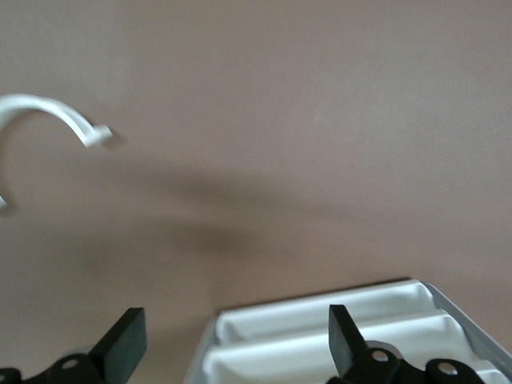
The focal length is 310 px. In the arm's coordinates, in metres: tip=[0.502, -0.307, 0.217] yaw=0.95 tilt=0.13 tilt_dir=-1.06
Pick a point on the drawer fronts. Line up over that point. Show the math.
Drawer fronts: pixel (296, 350)
Going straight down, the gripper lands at: (259, 210)
Offset right in the picture ≈ 0.040 m
Offset up in the picture ≈ -0.129 m
Picture right, in the arm's axes = (cos(yaw), sin(yaw)) = (cos(0.95), sin(0.95)) = (0.582, 0.813)
Picture up, in the arm's axes = (-sin(yaw), cos(yaw)) = (-0.813, 0.582)
Move = offset right × picture right + offset up × picture up = 0.040 × (0.582, 0.813) + (-0.129) × (-0.813, 0.582) = (0.128, -0.043) m
Target = tip + move = (0.502, -0.307) + (0.128, -0.043) = (0.630, -0.350) m
Length of the move = √(0.128² + (-0.043)²) = 0.135 m
Already lined up (within 0.02 m)? 0.135 ≥ 0.02, so no
